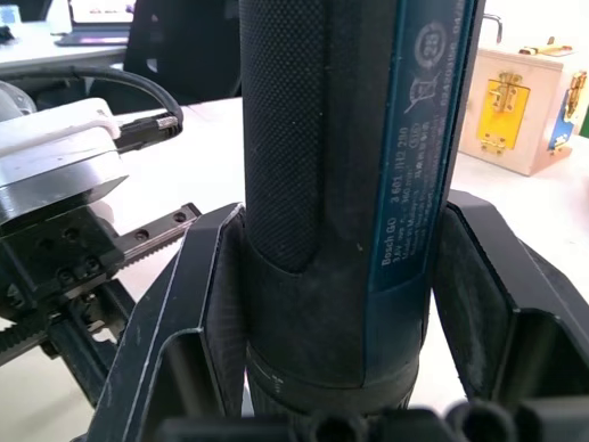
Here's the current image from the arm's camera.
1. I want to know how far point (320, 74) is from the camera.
6.1 centimetres
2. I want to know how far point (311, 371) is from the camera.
8.6 centimetres
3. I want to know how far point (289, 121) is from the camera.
6.6 centimetres
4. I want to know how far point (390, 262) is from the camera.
7.4 centimetres
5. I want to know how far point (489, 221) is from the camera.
7.5 centimetres
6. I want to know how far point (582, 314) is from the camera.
6.2 centimetres
